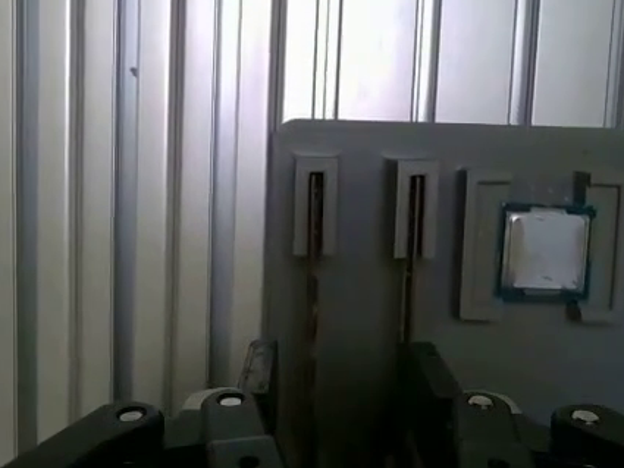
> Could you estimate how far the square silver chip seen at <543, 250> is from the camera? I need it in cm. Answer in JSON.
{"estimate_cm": 21.9}
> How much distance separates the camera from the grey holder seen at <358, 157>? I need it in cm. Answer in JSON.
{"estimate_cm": 22.2}
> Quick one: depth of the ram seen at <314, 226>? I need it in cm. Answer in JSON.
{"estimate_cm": 21.0}
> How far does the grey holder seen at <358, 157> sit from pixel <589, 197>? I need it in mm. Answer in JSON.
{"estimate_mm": 88}
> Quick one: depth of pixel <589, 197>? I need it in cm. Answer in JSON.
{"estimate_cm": 22.0}
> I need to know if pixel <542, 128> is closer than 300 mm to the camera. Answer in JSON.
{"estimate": true}
